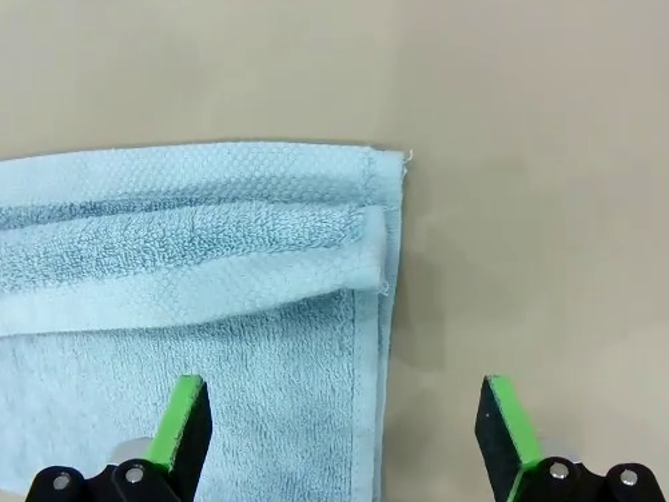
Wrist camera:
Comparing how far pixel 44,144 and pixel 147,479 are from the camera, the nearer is pixel 147,479.
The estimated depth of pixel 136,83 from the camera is 6.1 inches.
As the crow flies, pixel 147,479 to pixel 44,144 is 5.5 inches.
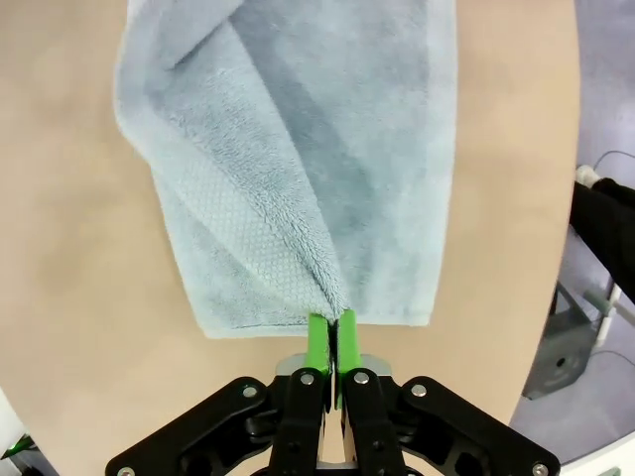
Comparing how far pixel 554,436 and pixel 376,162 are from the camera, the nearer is pixel 376,162.
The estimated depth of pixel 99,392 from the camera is 11.1 inches.
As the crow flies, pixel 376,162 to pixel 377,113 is 1.2 inches.
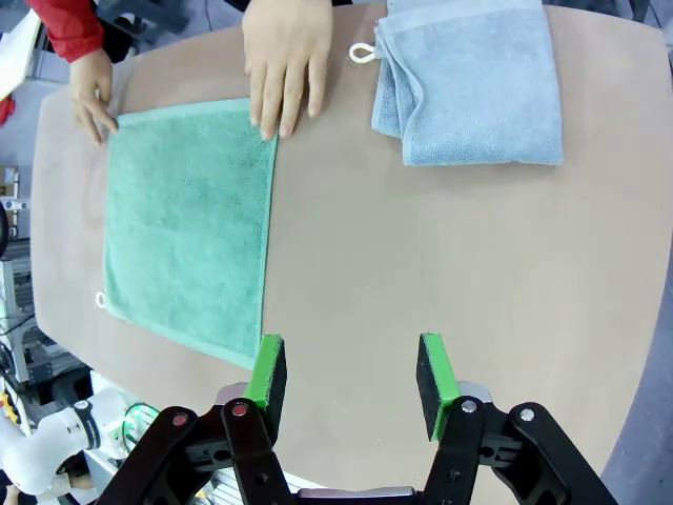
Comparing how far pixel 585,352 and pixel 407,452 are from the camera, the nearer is pixel 585,352.
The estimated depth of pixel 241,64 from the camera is 17.4 inches.
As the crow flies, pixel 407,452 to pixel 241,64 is 20.6 inches.
